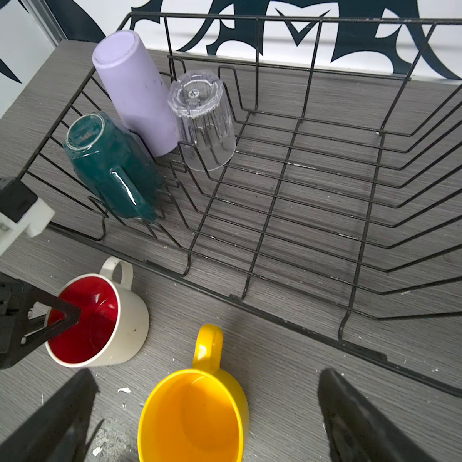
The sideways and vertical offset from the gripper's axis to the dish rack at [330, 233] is 6.2 in right and 2.3 in down.
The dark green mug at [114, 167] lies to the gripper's left.
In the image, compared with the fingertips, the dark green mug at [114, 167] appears higher.
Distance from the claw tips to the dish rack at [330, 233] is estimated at 11.0 in.
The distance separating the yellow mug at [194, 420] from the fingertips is 8.6 in.
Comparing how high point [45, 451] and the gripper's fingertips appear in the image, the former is lower.
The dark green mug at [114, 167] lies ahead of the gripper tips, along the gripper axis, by 8.7 in.
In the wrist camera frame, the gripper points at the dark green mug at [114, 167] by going up.
